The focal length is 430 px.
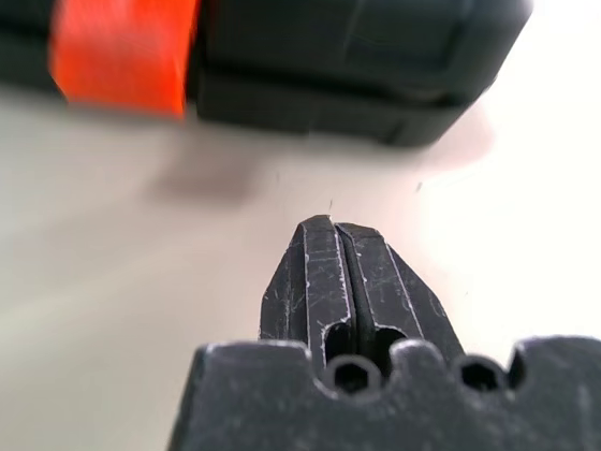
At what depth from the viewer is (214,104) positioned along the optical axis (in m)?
0.14

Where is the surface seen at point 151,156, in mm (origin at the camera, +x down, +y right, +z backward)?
(-22, -48, -136)

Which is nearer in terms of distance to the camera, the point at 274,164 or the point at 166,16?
the point at 166,16

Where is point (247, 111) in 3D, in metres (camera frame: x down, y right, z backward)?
(-0.038, -0.018, -0.142)

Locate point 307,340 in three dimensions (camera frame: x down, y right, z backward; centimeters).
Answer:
(1.6, 0.1, -6.0)

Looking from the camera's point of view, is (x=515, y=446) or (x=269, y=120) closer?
(x=515, y=446)

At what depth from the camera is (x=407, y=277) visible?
73 millimetres

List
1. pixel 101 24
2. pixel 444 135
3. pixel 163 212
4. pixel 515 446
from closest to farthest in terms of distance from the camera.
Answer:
pixel 515 446 → pixel 101 24 → pixel 163 212 → pixel 444 135

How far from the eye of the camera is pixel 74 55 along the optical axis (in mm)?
91

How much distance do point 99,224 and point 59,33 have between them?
53mm

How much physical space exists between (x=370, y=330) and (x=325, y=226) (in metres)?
0.03

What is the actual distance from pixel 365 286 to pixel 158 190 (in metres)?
0.09

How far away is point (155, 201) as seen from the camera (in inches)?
5.09

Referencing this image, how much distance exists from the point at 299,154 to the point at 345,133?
0.74 inches

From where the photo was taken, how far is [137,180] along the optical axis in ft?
0.43

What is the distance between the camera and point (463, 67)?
0.13 metres

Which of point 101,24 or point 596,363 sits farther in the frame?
point 101,24

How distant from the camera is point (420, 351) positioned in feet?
0.17

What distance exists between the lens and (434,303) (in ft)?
0.22

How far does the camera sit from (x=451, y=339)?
6.2 centimetres

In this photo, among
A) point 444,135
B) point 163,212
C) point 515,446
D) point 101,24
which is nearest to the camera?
point 515,446

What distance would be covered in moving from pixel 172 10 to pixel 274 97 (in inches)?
1.89
